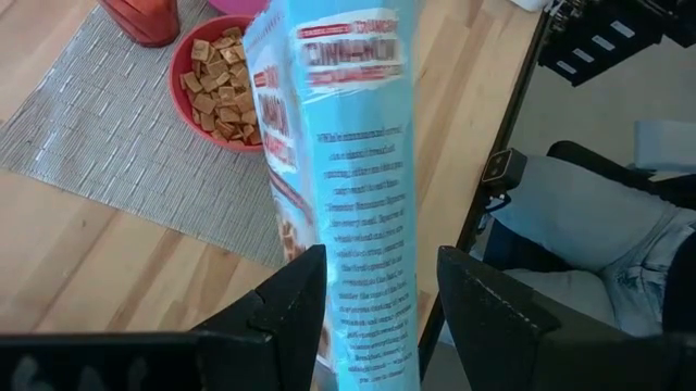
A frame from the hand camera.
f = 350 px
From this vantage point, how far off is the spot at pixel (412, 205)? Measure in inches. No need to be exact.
Approx. 7 inches.
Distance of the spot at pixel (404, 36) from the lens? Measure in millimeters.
Approx. 151 millimeters.
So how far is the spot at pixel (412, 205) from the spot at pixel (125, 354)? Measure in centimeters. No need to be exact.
Approx. 15 centimeters.
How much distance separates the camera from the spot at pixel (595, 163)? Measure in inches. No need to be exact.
Approx. 33 inches.
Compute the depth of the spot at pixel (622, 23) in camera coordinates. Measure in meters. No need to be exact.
Approx. 0.63 meters.
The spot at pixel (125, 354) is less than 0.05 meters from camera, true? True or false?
True.
